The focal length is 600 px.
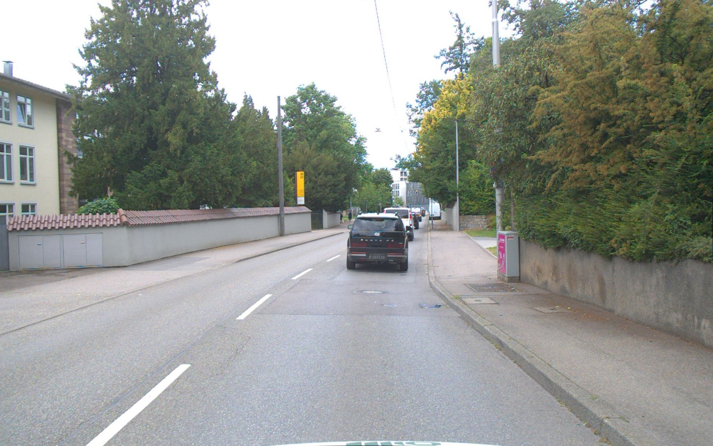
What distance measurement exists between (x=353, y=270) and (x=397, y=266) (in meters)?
1.34

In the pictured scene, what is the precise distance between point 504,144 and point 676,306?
5.14m

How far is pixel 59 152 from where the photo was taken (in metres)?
36.1

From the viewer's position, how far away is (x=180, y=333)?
8520 millimetres

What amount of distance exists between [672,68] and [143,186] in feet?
80.1

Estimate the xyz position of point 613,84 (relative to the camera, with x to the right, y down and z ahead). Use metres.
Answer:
(3.53, -1.80, 8.41)

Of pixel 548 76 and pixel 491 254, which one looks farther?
pixel 491 254

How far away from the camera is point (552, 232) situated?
11004 mm

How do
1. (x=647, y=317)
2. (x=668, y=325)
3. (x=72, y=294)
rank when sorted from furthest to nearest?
(x=72, y=294) → (x=647, y=317) → (x=668, y=325)

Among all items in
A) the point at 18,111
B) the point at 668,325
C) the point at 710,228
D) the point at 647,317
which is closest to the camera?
the point at 710,228

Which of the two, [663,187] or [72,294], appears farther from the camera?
[72,294]

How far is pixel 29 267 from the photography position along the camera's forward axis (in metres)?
19.4

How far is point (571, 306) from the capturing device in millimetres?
9891

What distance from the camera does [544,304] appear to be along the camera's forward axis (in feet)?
33.5

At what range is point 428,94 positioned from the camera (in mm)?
53148

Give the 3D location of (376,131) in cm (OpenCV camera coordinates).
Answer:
(106, -612, 4394)

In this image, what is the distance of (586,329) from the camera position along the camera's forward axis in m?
7.84

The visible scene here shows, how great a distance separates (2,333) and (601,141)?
9.58m

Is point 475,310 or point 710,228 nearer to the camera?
point 710,228

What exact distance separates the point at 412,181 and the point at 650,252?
1815 inches

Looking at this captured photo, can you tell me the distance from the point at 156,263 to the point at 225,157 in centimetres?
967

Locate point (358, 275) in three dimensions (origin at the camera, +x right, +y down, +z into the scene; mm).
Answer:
(-110, 1513, 16948)

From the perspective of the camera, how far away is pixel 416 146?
55291 mm
